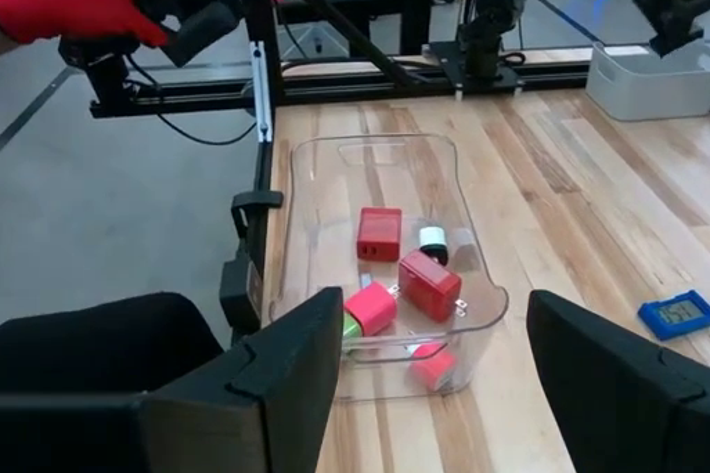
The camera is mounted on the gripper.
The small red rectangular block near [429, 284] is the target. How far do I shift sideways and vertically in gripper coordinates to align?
Right by 2.0 centimetres; down by 13.1 centimetres
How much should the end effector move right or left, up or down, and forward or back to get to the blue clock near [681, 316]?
Right by 25.9 centimetres; down by 16.6 centimetres; forward by 27.0 centimetres
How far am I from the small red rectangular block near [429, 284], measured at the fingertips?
~29.9 centimetres
